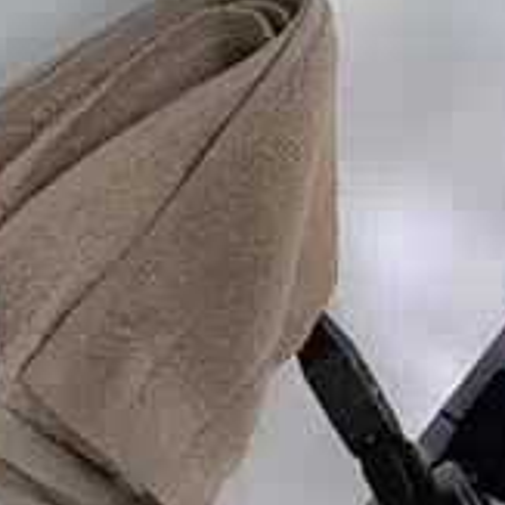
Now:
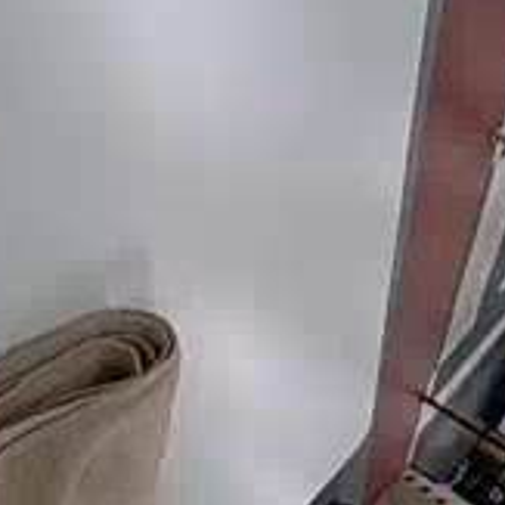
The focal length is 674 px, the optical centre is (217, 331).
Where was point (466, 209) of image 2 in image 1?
out of view
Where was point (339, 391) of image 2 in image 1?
out of view
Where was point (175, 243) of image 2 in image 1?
out of view
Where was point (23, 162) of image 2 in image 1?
out of view
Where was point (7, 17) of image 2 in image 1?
out of view
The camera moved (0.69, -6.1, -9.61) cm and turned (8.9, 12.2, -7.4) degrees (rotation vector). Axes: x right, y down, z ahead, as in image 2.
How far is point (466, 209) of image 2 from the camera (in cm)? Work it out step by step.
In image 1: out of view, so can't triangulate
Depth by eye: about 346.7 cm
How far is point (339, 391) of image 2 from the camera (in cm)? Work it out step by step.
In image 1: out of view, so can't triangulate
Depth by eye: about 75.9 cm
